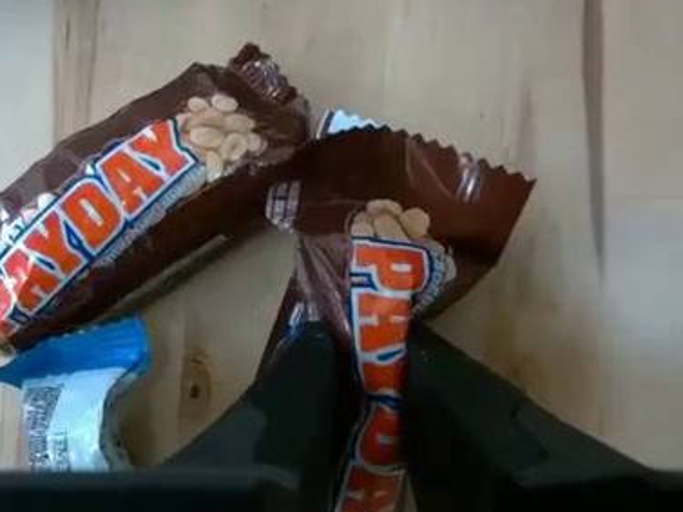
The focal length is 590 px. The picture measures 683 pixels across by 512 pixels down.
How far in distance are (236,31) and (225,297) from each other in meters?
0.064

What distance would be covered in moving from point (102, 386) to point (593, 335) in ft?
0.307

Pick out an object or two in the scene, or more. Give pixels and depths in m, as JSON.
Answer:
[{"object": "dark brown candy bar", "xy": [381, 277], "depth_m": 0.098}, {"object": "blue-and-white bar", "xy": [71, 404], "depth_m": 0.110}]

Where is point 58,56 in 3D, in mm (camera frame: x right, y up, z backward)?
(-76, 53, -152)

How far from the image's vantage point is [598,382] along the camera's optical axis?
11.1cm

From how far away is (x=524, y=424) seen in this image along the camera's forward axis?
69 mm

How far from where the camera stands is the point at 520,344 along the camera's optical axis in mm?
115

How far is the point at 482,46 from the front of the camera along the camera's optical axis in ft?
0.407

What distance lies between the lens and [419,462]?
88 millimetres

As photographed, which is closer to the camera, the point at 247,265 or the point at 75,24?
the point at 247,265

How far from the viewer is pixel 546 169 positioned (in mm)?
118

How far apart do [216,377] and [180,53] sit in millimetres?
79

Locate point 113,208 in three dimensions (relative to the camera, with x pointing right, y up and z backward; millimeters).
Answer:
(-44, 9, -111)

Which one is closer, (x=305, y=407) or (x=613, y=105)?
(x=305, y=407)

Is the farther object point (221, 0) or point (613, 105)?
point (221, 0)

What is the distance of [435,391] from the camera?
0.260 ft

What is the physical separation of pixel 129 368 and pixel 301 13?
0.288 feet

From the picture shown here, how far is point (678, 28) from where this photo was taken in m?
0.115
